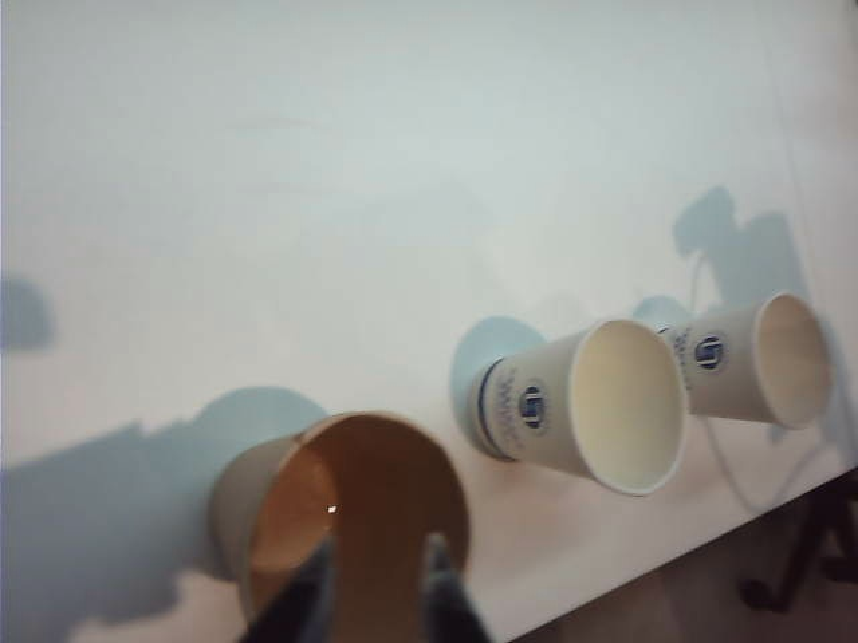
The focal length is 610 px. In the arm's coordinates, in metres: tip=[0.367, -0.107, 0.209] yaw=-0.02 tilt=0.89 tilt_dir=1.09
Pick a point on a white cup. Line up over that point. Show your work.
White cup: at (587, 402)
Going straight down, the gripper lands at: (246, 527)
Offset right in the picture ≈ 0.153 m
Offset up in the picture ≈ 0.053 m
Picture right, in the arm's axes = (cos(yaw), sin(yaw)) = (cos(-0.02), sin(-0.02)) = (1.000, -0.020)
Picture up, in the arm's axes = (-sin(yaw), cos(yaw)) = (0.020, 1.000)
Move = offset right × picture right + offset up × picture up = 0.153 × (1.000, -0.020) + 0.053 × (0.020, 1.000) = (0.154, 0.050) m
Target = tip + move = (0.367, -0.107) + (0.154, 0.050) = (0.521, -0.057) m
Distance to move = √(0.154² + 0.050²) = 0.162 m
Lined up before the move (within 0.02 m)? 0.162 ≥ 0.02, so no
